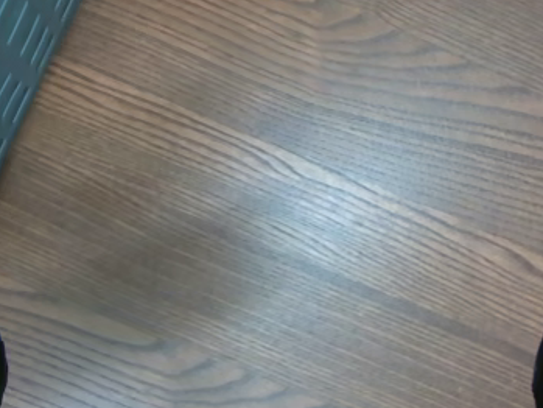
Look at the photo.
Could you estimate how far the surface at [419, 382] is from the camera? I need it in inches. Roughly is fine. roughly 15in
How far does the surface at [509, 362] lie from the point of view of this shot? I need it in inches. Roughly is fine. roughly 16in
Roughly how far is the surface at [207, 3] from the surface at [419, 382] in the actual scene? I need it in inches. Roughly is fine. roughly 13in
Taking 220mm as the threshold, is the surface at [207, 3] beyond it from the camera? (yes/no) yes
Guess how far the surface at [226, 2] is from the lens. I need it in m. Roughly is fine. roughly 0.37m
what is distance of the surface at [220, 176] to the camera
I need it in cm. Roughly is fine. roughly 37cm
